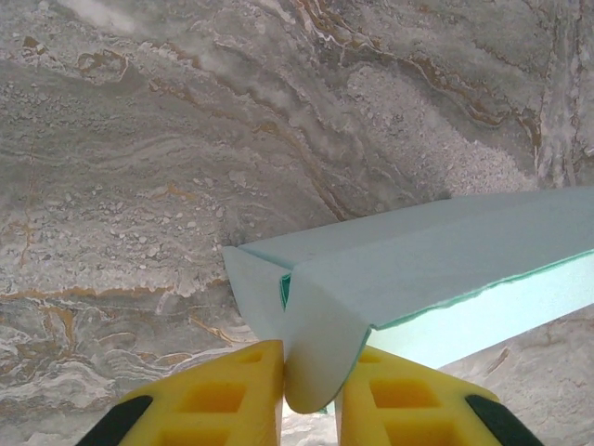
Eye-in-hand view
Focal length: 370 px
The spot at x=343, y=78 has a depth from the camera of 8.7 inches.
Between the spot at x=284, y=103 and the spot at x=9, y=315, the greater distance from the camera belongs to the spot at x=284, y=103.
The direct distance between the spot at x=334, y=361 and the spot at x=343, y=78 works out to 7.4 inches.
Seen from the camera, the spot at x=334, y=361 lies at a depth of 2.9 inches.
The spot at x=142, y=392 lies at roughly 2.6 inches from the camera.
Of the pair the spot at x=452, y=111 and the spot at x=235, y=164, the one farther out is the spot at x=452, y=111.
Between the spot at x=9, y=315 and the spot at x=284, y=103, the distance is 6.7 inches.
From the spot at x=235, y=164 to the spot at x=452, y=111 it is 6.1 inches.
